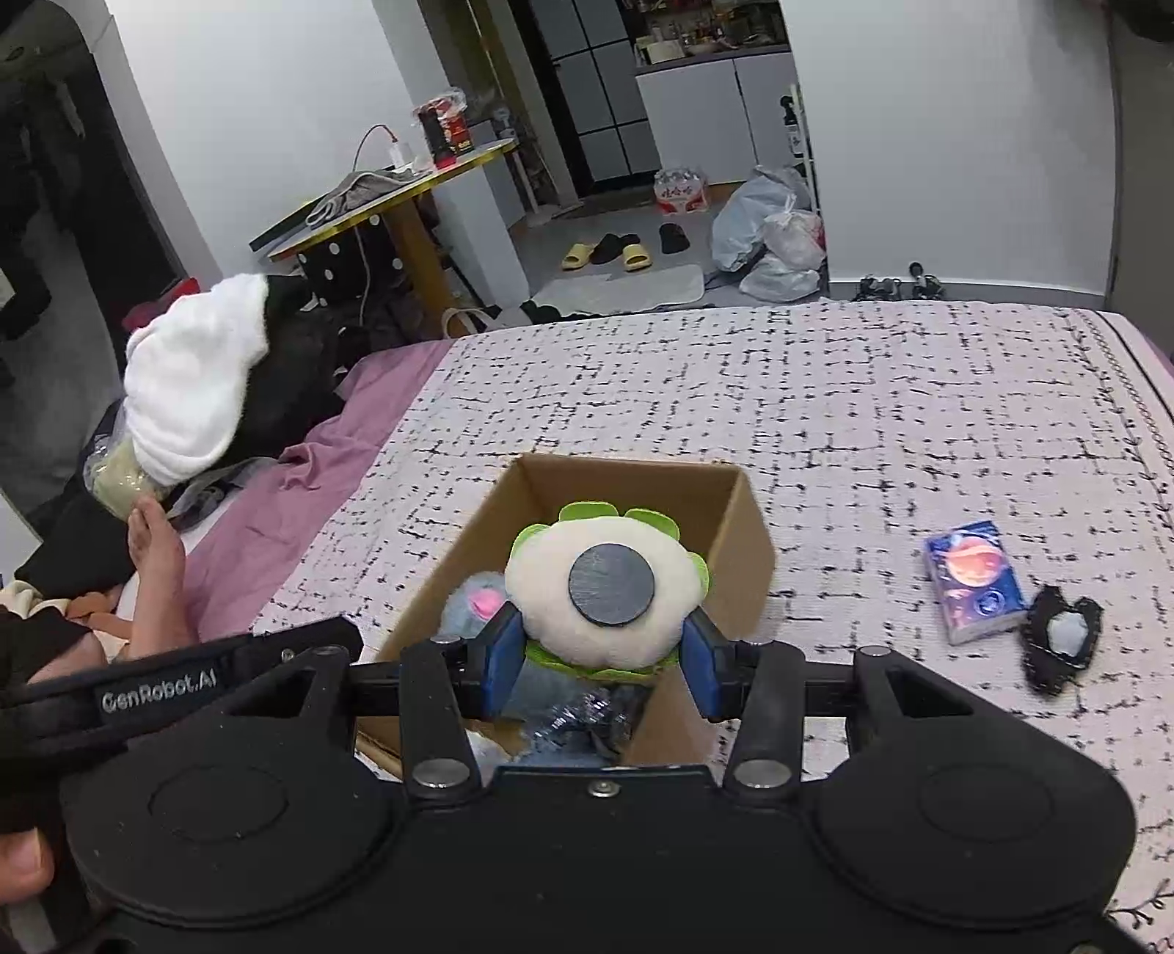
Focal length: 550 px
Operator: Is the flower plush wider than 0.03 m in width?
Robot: yes
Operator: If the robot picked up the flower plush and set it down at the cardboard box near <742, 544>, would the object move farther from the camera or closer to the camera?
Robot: farther
